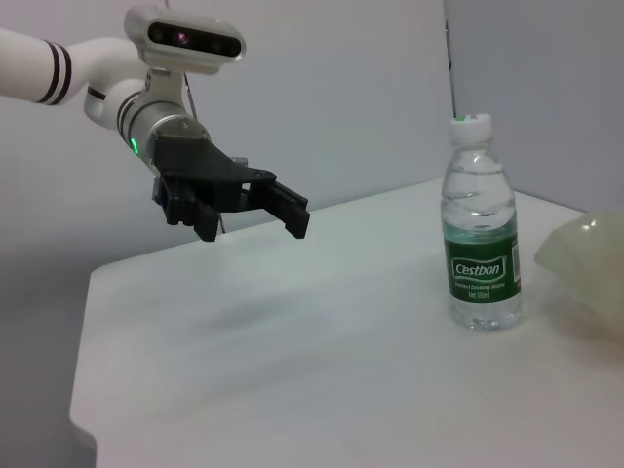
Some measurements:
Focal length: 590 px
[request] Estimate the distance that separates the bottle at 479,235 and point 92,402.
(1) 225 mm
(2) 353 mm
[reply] 2
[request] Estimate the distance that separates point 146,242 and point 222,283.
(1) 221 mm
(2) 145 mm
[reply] 1
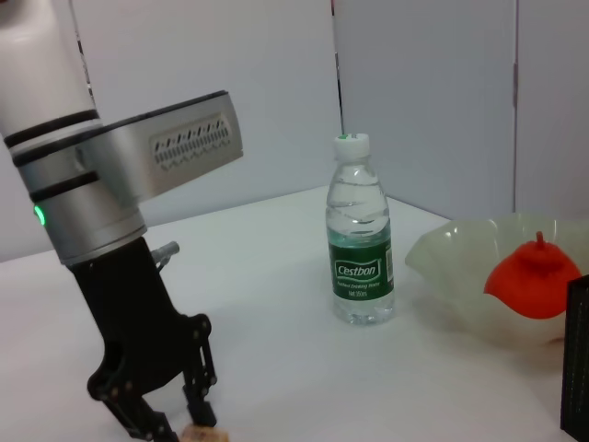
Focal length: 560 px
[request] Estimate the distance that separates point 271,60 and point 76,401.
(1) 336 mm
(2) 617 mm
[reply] 2
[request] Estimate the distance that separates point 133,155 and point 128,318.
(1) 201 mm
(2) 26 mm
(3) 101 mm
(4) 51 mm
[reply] 3
